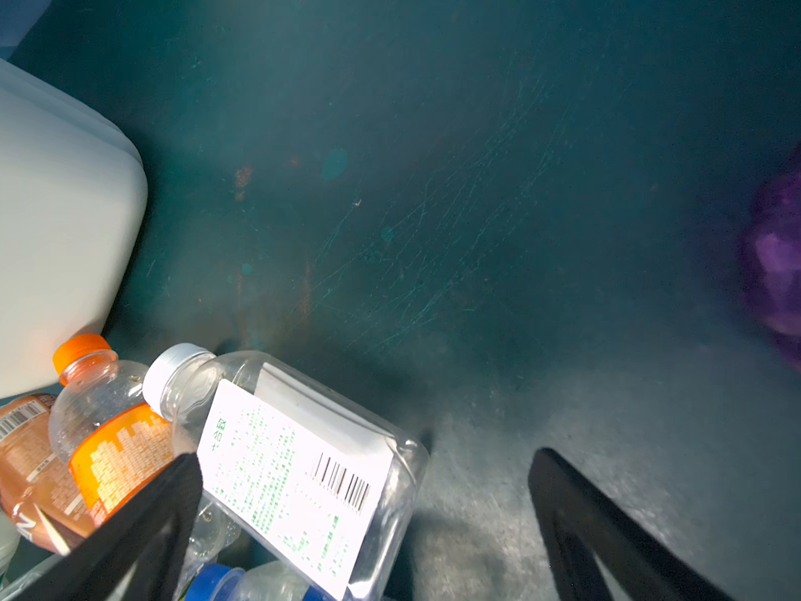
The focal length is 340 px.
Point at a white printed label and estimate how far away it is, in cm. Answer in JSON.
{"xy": [301, 468], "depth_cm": 15.2}
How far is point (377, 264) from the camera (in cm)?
18.8
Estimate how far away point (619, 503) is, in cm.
14.0
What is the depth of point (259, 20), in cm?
23.4
